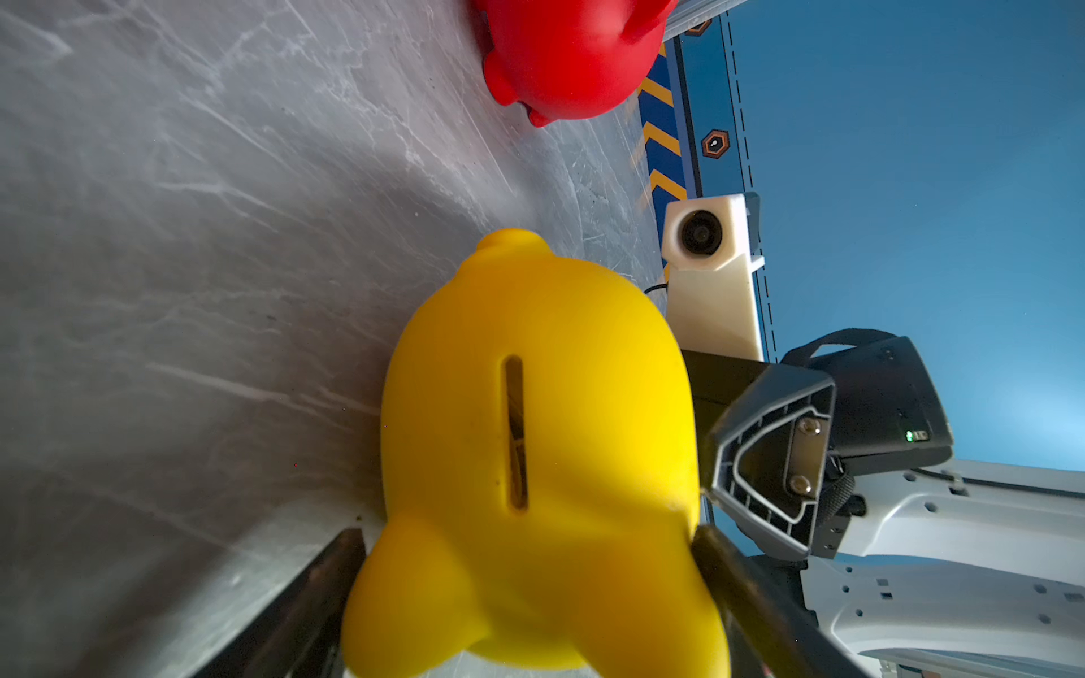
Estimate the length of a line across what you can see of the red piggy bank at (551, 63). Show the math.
True size ≈ 9.7 cm
Endpoints: (484, 63), (652, 63)
Size in the image = 652 − 484 = 168 px
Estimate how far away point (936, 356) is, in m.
0.57
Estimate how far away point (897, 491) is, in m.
0.24
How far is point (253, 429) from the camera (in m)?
0.10
